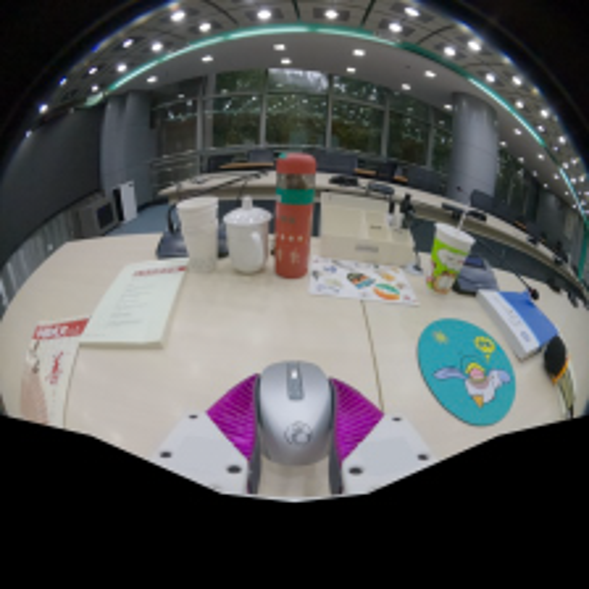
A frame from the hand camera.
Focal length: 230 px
1. Can you tell if the point at column 188, row 193 is closer to the camera than the point at column 132, row 232? Write 1 for yes and 0 for no.
1
2. Identify whichever of the point at column 456, row 232 and the point at column 422, row 248 lies farther from the camera.
point at column 422, row 248
3. What's the distance from my viewpoint to the point at column 319, row 314, in millimeters?
358
4. How far away does the point at column 153, row 377 sit from the point where this was shot, in millimeters?
236
5. Camera distance of the point at column 319, row 348, in millimeters?
301
